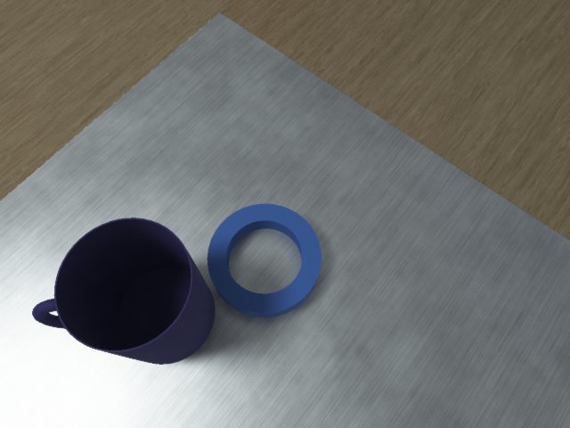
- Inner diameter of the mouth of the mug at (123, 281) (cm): 9.7cm
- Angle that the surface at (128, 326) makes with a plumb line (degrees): 90°
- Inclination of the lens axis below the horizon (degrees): 68°
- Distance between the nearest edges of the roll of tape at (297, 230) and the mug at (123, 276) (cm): 0.6cm
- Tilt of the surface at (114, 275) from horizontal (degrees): 89°
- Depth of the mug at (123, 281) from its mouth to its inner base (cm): 13.1cm
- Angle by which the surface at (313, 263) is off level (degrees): 0°
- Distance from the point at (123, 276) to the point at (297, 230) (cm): 17.5cm
